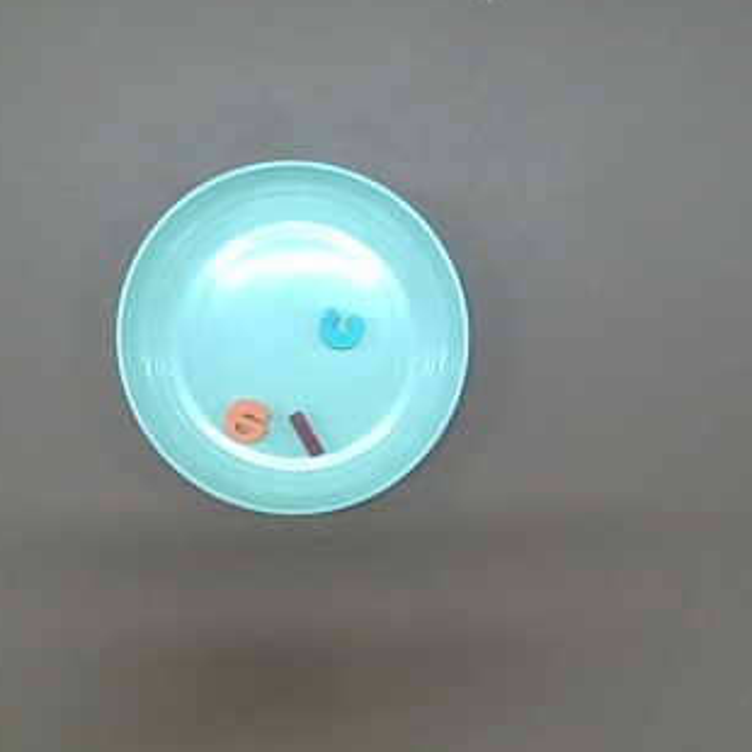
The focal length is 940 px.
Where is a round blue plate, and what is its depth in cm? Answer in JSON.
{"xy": [275, 246], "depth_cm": 53.8}
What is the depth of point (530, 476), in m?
0.564
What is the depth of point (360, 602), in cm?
57.4
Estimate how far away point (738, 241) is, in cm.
54.5
